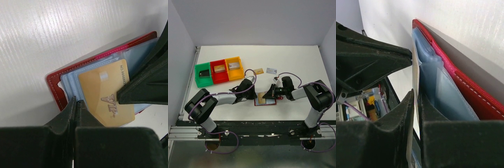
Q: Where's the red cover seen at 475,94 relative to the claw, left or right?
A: Pretty sure it's right.
